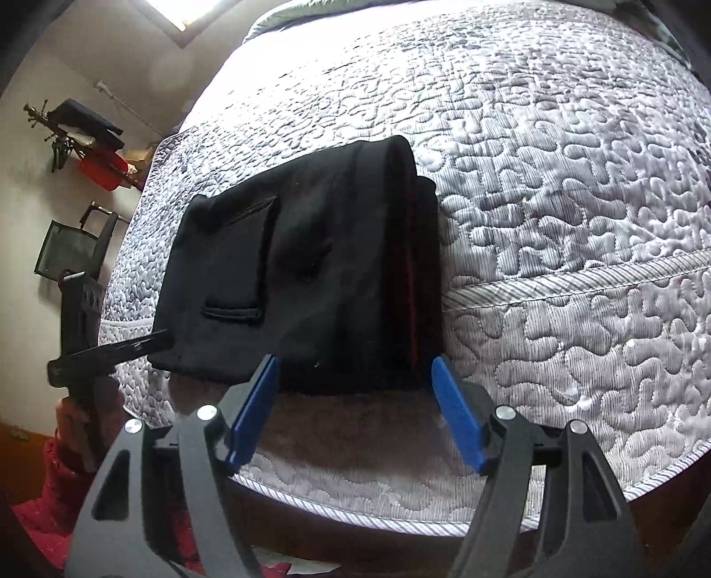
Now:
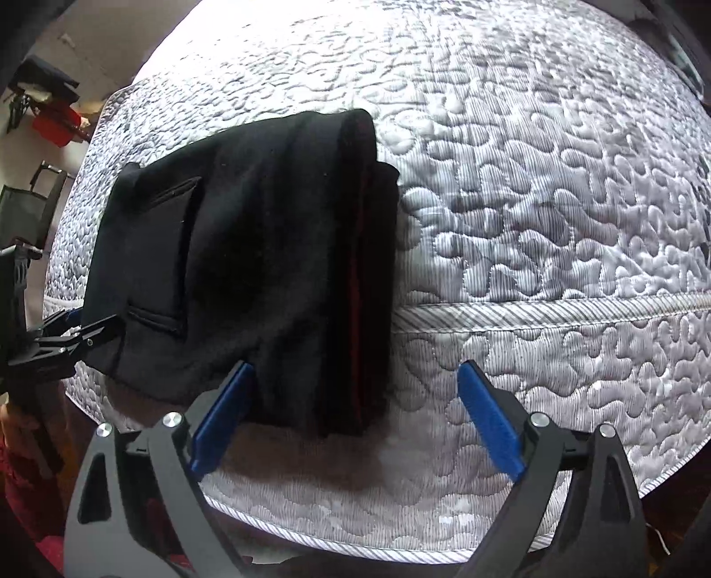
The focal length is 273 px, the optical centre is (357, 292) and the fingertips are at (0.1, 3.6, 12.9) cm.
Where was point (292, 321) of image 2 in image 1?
[356, 305]
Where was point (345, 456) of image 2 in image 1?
[403, 429]
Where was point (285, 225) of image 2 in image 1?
[350, 229]
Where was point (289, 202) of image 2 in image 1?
[352, 212]
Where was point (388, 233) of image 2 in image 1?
[433, 233]
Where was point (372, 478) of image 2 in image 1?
[430, 449]
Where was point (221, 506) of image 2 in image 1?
[278, 493]
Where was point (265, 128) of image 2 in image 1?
[326, 155]
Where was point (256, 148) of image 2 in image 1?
[323, 170]
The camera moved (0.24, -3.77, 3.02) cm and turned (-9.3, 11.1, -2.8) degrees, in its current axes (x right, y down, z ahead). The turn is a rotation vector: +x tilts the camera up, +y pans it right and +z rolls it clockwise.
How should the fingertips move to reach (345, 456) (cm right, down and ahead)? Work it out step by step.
Match in image 1: (403, 429)
Lens distortion: too large to triangulate
Depth by eye ≈ 14.2 cm
Right of the camera ≈ -0.7 cm
Down from the camera ≈ 9.9 cm
From the fingertips = (right, down, depth) − fingertips = (-0.7, 9.9, 14.2) − (0.1, 3.6, 12.9) = (-0.8, 6.3, 1.3) cm
Would the fingertips close on that exact spot? no
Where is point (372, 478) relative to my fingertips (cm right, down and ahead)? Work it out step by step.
Match in image 1: (430, 449)
Lens distortion: too large to triangulate
Depth by eye ≈ 13.5 cm
Right of the camera ≈ 0.9 cm
Down from the camera ≈ 11.1 cm
From the fingertips = (right, down, depth) − fingertips = (0.9, 11.1, 13.5) − (0.1, 3.6, 12.9) = (0.8, 7.5, 0.6) cm
Would the fingertips close on that exact spot? no
